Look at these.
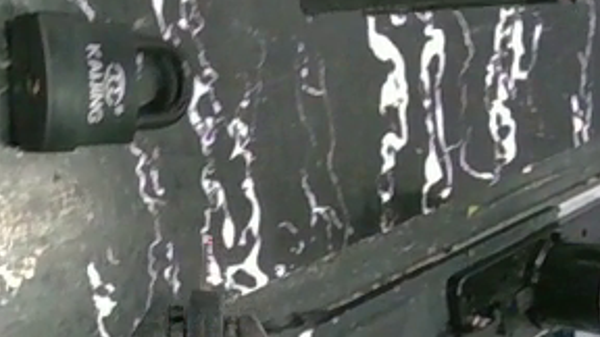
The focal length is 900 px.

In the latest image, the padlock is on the left.
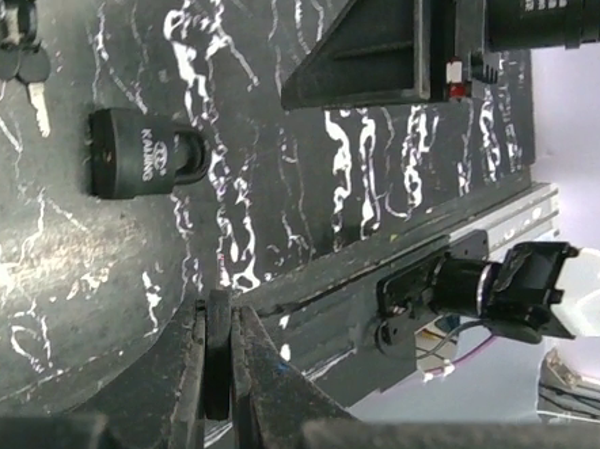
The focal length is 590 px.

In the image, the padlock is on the left.
